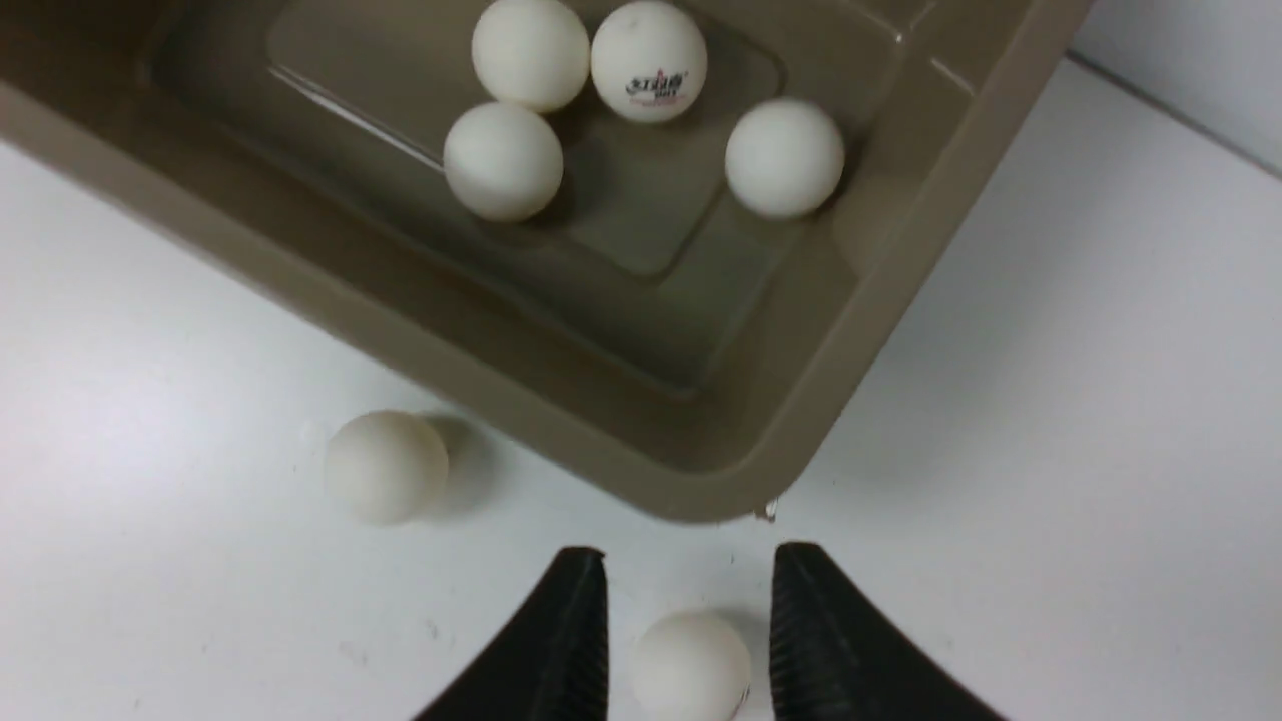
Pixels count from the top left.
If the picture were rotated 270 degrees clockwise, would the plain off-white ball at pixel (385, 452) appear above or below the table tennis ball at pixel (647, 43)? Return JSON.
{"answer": "below"}

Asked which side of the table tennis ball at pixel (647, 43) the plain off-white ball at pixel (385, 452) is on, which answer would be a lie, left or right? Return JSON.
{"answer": "right"}

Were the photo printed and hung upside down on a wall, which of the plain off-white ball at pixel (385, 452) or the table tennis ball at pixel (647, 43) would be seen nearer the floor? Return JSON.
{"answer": "the table tennis ball"}

